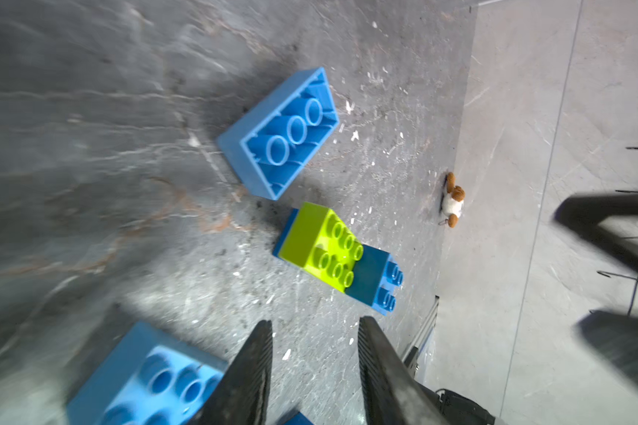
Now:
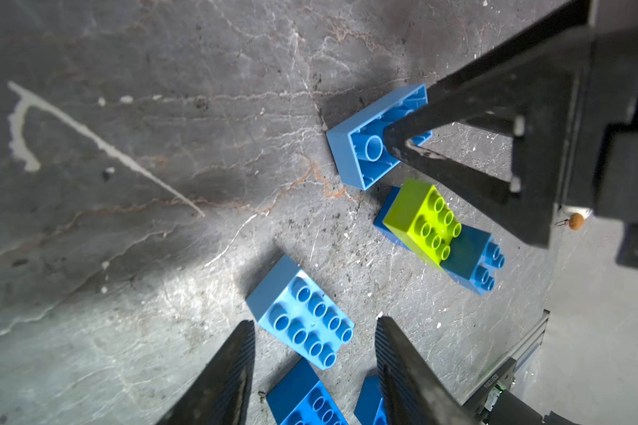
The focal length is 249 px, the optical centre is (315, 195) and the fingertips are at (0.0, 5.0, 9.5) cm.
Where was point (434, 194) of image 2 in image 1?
[332, 218]
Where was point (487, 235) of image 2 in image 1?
[386, 255]
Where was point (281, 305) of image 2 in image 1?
[124, 408]
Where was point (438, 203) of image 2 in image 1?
[337, 228]
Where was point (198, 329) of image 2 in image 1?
out of view
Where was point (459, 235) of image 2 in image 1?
[362, 257]
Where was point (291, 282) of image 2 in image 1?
[142, 366]
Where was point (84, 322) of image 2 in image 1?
out of view
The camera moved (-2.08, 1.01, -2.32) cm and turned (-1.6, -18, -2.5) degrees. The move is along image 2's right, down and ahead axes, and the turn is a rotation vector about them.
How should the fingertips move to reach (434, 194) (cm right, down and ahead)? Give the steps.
In image 1: (332, 218)
Lens distortion: small
Without the rotation = (332, 218) rotated by (1.6, 18, 2.5) degrees = (414, 215)
Shift in y = 215 - 194 = 21 px
Pixels from centre = 215 - 195 = 20 px
Depth = (focal length * move down - pixels from centre * move ahead) / shift = (249 * 1.01 - 20 * (-2.32)) / 21 = (251.49 - (-46.4)) / 21 = 297.89 / 21 = 14.2 cm
Right of the camera = (x - centre x) * depth / focal length = (434 - 315) * 14.2 / 249 = 6.8 cm
Down from the camera = (y - centre y) * depth / focal length = (194 - 195) * 14.2 / 249 = -0.1 cm
Offset = (right, down, depth) - fingertips = (6.8, -0.1, 14.2) - (0.0, 5.0, 9.5) = (6.8, -5.1, 4.7) cm
Between the fingers? no
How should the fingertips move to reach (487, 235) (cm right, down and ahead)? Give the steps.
In image 1: (386, 255)
Lens distortion: small
Without the rotation = (386, 255) rotated by (1.6, 18, 2.5) degrees = (478, 262)
Shift in y = 262 - 235 = 27 px
Pixels from centre = 262 - 195 = 67 px
Depth = (focal length * move down - pixels from centre * move ahead) / shift = (249 * 1.01 - 67 * (-2.32)) / 27 = (251.49 - (-155.44)) / 27 = 406.93 / 27 = 15.1 cm
Right of the camera = (x - centre x) * depth / focal length = (487 - 315) * 15.1 / 249 = 10.4 cm
Down from the camera = (y - centre y) * depth / focal length = (235 - 195) * 15.1 / 249 = 2.4 cm
Offset = (right, down, depth) - fingertips = (10.4, 2.4, 15.1) - (0.0, 5.0, 9.5) = (10.4, -2.6, 5.6) cm
Between the fingers? no
